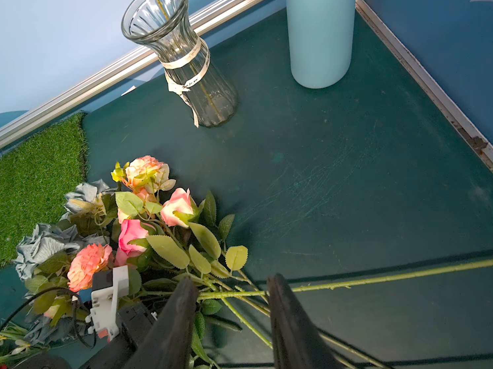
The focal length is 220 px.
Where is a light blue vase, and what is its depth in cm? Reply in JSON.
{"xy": [320, 0], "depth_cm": 26.8}
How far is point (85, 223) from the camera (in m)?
0.414
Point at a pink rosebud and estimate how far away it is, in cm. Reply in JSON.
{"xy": [179, 203], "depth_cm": 37.0}
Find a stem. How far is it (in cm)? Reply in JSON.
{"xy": [443, 269], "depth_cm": 26.3}
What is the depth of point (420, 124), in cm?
32.9
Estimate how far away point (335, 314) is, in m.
0.283
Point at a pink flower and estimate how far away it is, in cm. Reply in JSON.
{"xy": [89, 261], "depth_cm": 31.6}
